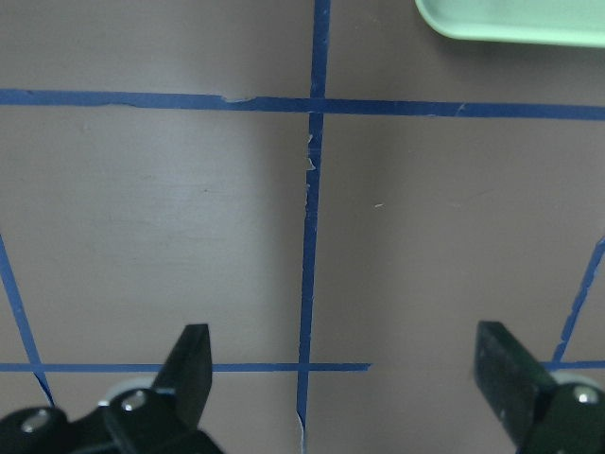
Distance of the spot at pixel <433, 273> relative to the spot at pixel <6, 337> (cm)? Number only. 36.4
Determine the distance from the spot at pixel <112, 392> to the spot at pixel <3, 252>. Answer in cm. Number only. 16.0
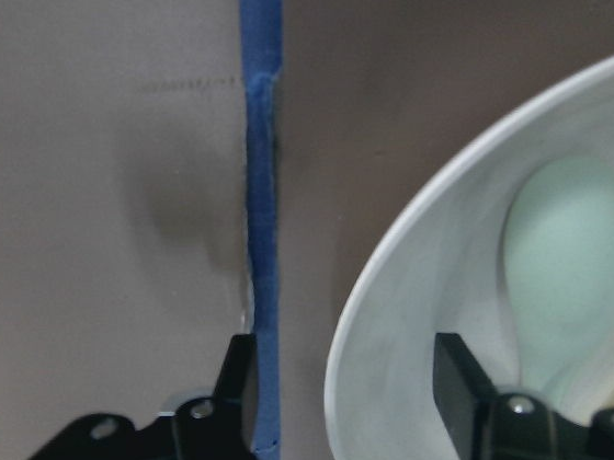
Distance of the spot at pixel <285, 210> relative to the spot at pixel <580, 12> (cm)? Number only. 9.0
Determine the distance from the spot at pixel <81, 68> to the spot at pixel <331, 139>. Answer in cm. Number only. 6.4
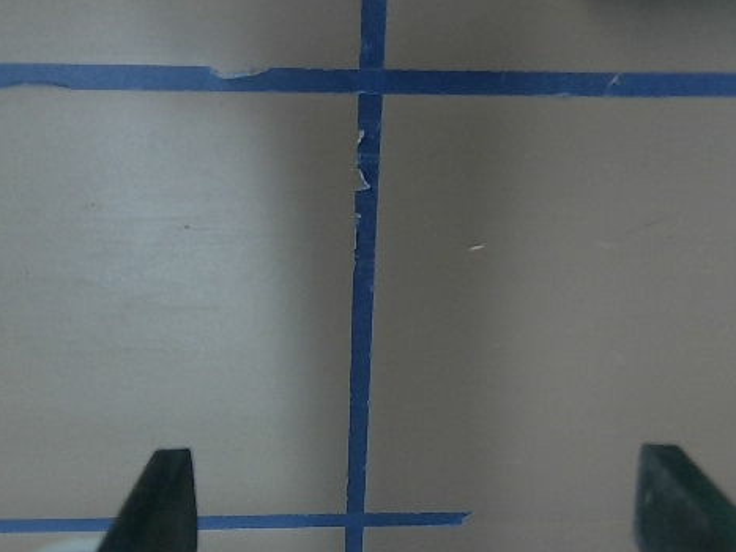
Distance of the spot at pixel <662, 26> relative to the spot at pixel <172, 330> (cm)? Number only. 24.7
Determine the distance from the spot at pixel <19, 112> to the spot at pixel <484, 445>. Answer in cm. Number only. 26.8
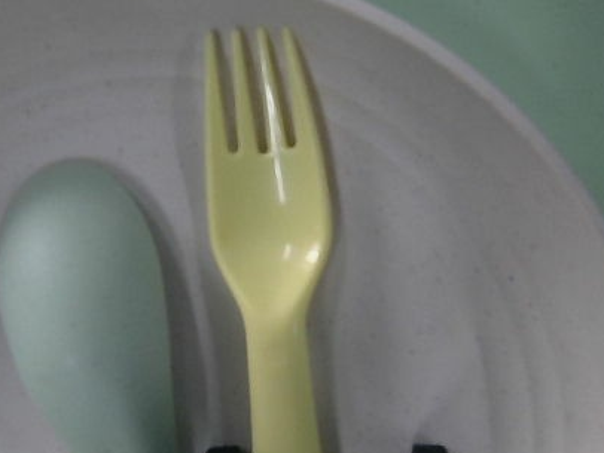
Distance of the spot at pixel <470, 155> relative to the spot at pixel <366, 385> (cm)? Number only. 5.4
Determine the distance from the spot at pixel <336, 89> to the spot at pixel <436, 192>. Answer in cm. Number only. 2.9
